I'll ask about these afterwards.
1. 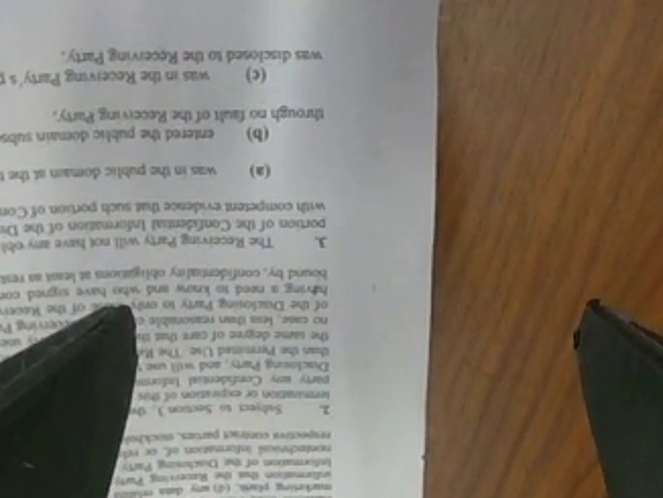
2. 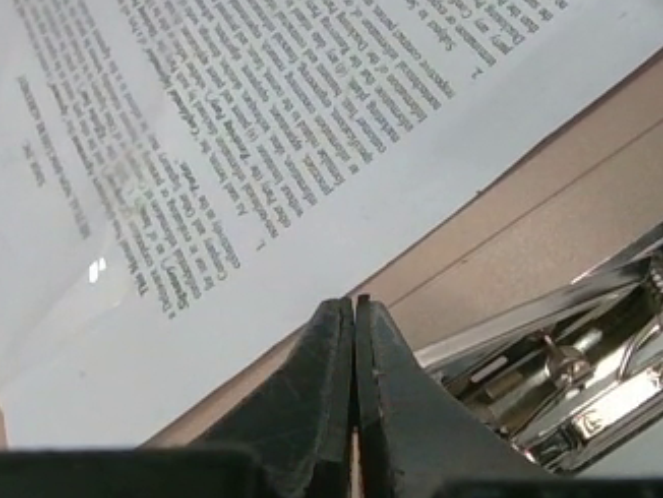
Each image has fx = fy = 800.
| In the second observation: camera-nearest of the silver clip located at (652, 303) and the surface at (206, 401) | The silver clip located at (652, 303) |
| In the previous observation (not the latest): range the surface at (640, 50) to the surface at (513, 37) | 32 mm |
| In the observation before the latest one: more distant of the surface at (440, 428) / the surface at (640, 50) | The surface at (440, 428) |
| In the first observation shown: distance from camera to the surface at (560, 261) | 206 mm |
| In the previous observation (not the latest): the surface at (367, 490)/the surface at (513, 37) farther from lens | The surface at (367, 490) |
